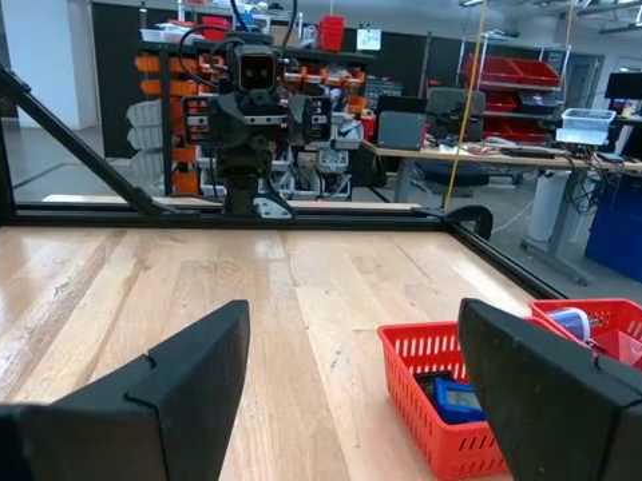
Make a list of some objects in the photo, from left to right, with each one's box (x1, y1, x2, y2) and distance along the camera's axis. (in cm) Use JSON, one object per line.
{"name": "red storage bin", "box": [318, 15, 345, 52], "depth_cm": 217.0}
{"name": "red plastic basket", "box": [379, 318, 566, 481], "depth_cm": 26.4}
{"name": "blue electronic device", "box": [433, 377, 486, 425], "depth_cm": 30.7}
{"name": "red storage bin", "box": [463, 55, 524, 83], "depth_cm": 393.0}
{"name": "red storage bin", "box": [486, 91, 518, 112], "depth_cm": 382.2}
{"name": "red storage bin", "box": [504, 120, 550, 143], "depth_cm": 352.6}
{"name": "red storage bin", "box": [511, 59, 562, 87], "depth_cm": 394.4}
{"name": "white plastic container", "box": [556, 108, 617, 146], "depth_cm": 245.9}

